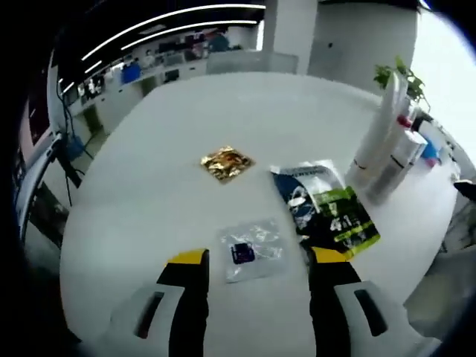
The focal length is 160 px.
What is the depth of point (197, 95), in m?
0.481
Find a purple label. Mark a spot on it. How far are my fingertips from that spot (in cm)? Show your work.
Where the fingertips would meet: at (250, 243), depth: about 12.4 cm
Purple label: at (249, 250), depth: about 15.6 cm
Ahead = object depth - fingertip depth = 15.6 - 12.4 = 3.2 cm
Right of the fingertips: about -0.2 cm
Down from the fingertips: about 2.0 cm
Distance = sqrt(ahead^2 + right^2 + down^2) = sqrt(3.2^2 + (-0.2)^2 + 2.0^2) = 3.8 cm
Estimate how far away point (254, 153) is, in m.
0.259
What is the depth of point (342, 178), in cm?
22.7
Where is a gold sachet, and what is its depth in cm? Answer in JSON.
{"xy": [226, 161], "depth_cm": 24.4}
